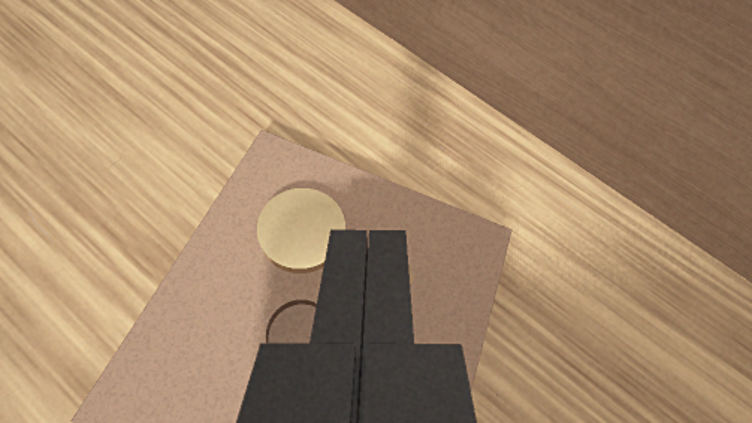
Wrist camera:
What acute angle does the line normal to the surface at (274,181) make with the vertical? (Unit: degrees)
about 0 degrees
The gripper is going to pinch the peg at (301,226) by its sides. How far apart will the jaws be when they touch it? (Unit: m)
about 0.037 m
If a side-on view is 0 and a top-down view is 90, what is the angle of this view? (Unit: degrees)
about 65 degrees
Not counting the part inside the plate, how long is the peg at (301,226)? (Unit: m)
about 0.007 m
